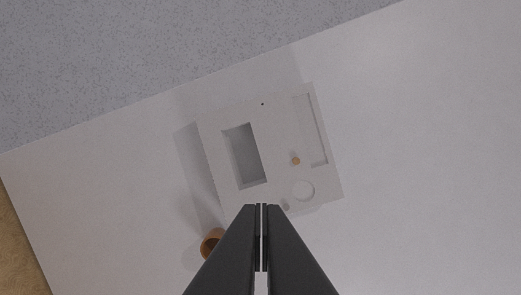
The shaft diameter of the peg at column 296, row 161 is 1.3 cm.
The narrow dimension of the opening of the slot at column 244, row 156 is 5.2 cm.
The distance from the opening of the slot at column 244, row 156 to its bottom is 4.9 cm.
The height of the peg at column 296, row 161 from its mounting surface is 0.7 cm.
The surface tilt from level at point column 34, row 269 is 90 deg.
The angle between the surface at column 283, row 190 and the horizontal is 0 deg.
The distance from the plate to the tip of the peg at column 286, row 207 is 0.6 cm.
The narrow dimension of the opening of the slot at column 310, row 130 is 3.1 cm.
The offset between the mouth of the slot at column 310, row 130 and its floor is 0.4 cm.
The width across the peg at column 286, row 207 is 1.1 cm.
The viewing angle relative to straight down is 3 deg.
